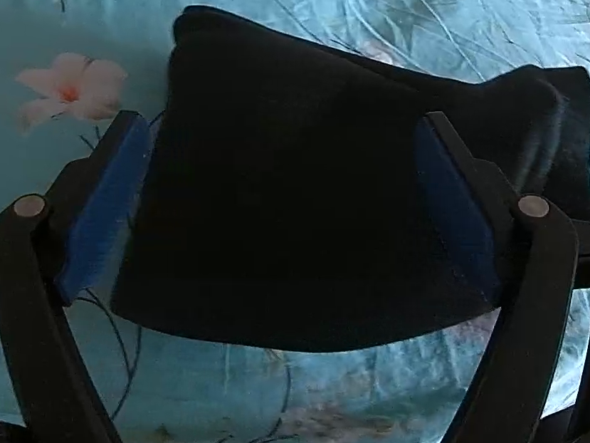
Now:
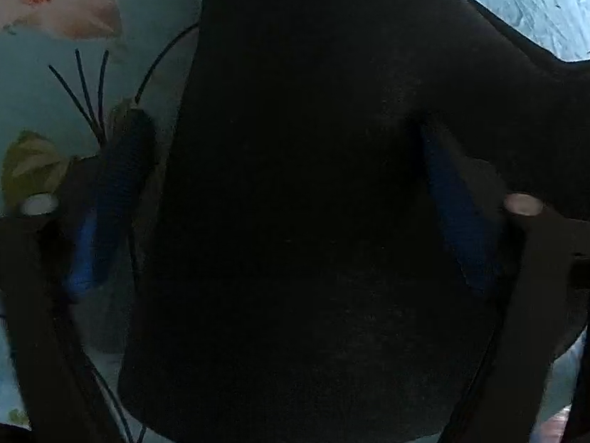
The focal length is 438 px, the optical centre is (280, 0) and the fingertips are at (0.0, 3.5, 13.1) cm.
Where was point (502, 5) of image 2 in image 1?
[442, 55]
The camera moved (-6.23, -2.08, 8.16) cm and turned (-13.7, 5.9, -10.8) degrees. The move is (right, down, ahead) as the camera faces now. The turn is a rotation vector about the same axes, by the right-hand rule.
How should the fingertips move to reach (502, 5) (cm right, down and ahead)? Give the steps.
Match in image 1: (442, 55)
Lens distortion: too large to triangulate
Estimated depth ≈ 28.5 cm
Right of the camera ≈ 15.9 cm
Down from the camera ≈ 0.4 cm
Offset = (right, down, depth) - fingertips = (15.9, 0.4, 28.5) - (0.0, 3.5, 13.1) = (15.9, -3.1, 15.4) cm
Would the fingertips close on that exact spot? no
